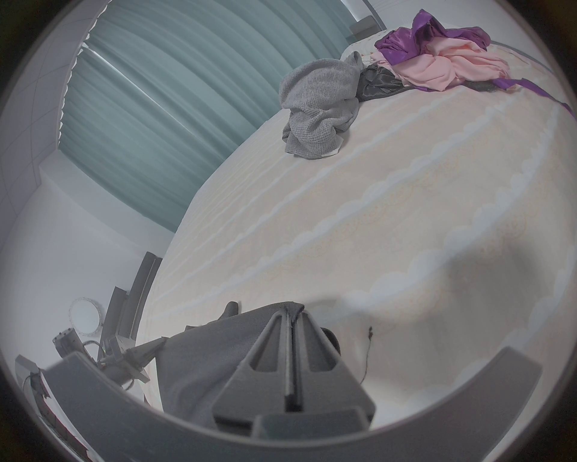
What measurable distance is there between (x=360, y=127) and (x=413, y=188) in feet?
0.51

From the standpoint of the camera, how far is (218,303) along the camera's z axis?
0.20 metres

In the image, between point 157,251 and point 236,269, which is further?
point 157,251

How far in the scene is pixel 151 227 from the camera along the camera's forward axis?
185.5 cm

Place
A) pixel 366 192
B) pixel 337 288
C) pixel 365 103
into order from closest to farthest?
pixel 337 288 → pixel 366 192 → pixel 365 103

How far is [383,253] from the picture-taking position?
101mm

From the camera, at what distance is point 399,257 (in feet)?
0.30

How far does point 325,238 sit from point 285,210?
0.268 feet

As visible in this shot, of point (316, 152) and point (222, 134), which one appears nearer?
point (316, 152)

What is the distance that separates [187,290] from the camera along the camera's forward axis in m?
0.29

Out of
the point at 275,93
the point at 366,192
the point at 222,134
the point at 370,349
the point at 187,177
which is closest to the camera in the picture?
the point at 370,349

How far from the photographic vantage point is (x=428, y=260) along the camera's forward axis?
0.08m

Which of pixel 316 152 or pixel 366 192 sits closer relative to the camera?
pixel 366 192

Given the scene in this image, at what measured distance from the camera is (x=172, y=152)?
126.4 cm

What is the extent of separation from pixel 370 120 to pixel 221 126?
1.44m

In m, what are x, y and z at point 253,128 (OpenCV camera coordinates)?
(-0.308, -0.911, 1.217)

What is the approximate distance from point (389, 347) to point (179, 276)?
499 millimetres

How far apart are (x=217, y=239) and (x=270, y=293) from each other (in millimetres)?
215

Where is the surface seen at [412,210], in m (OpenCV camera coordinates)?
(0.095, -0.015, 0.099)

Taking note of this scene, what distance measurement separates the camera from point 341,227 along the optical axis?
136 millimetres

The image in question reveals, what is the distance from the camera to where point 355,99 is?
8.98 inches

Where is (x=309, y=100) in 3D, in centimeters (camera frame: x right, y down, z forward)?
(3.1, -19.1, 18.5)

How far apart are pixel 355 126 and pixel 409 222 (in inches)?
7.67
